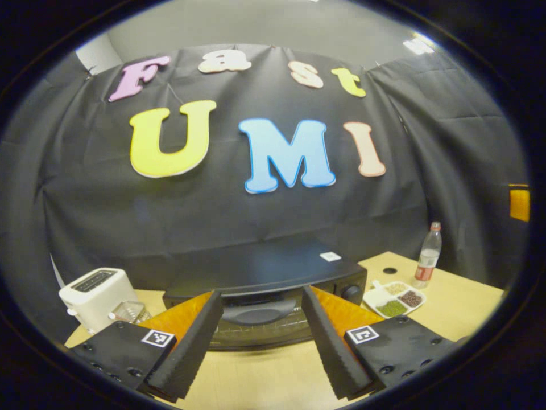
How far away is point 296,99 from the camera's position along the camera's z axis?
734 millimetres

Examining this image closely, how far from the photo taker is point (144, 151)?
0.537 metres

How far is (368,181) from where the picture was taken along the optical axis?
0.787 metres

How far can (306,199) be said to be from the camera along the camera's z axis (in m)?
0.711

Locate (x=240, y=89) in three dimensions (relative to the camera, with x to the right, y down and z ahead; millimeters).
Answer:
(-131, -595, 661)

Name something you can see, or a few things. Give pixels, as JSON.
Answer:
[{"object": "electric oven", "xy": [265, 273]}, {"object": "bottle", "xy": [426, 256]}, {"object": "toaster", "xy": [96, 293]}, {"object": "door handle", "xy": [259, 312]}]

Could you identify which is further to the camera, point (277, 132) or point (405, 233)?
point (405, 233)

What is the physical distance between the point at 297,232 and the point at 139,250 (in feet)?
2.039

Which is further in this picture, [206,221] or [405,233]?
[405,233]

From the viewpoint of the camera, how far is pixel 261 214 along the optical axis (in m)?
0.665

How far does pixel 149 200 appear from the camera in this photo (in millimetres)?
542

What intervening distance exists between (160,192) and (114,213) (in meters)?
0.224

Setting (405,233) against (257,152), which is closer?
(257,152)

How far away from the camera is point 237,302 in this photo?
0.739 ft

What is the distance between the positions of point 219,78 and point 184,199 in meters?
0.657

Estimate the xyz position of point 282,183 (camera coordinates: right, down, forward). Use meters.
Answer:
(0.039, -0.092, 0.687)

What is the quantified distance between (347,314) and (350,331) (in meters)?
0.026

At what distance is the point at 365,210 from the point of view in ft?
2.533
